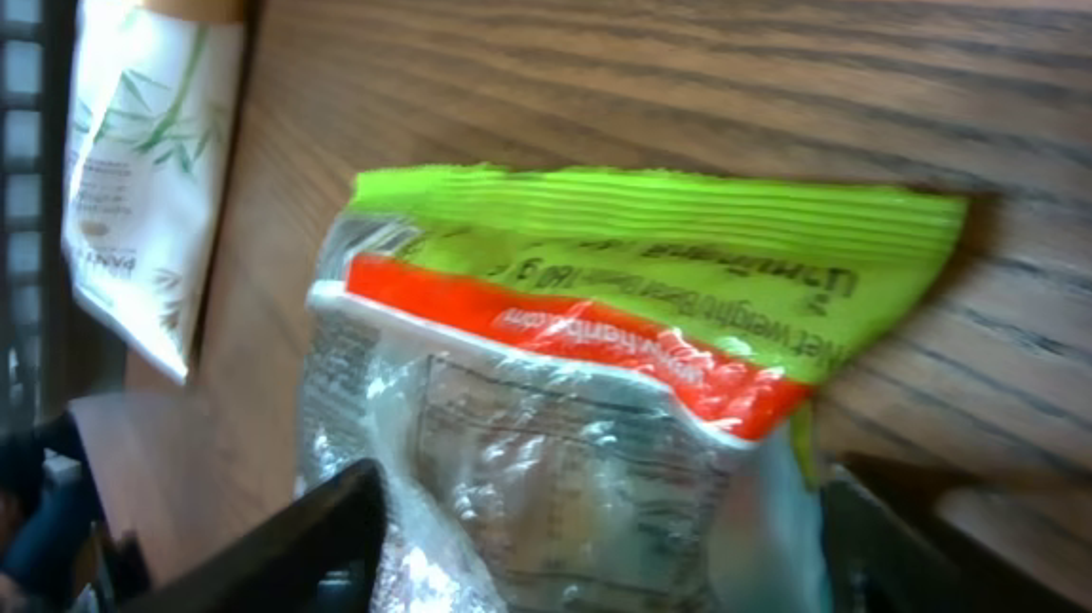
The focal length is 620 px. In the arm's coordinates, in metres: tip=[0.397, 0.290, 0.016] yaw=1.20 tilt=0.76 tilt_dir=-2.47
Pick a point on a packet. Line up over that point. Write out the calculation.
Packet: at (589, 321)
Where the gripper would land: (608, 490)
Error right in the image ≈ -0.003 m
Error up in the image ≈ 0.025 m
Image right, in the arm's axes = (cos(yaw), sin(yaw)) = (cos(1.20), sin(1.20)) = (0.362, 0.932)
Image up, in the arm's axes = (-sin(yaw), cos(yaw)) = (-0.932, 0.362)
Move = error right · image right + error up · image up = -0.003 · (0.362, 0.932) + 0.025 · (-0.932, 0.362) = (-0.024, 0.006) m
New position = tip + move = (0.397, 0.290) + (-0.024, 0.006) = (0.373, 0.296) m
Length of the move = √((-0.024)² + 0.006²) = 0.025 m
Lined up before the move (within 0.02 m)? 0.025 ≥ 0.02, so no
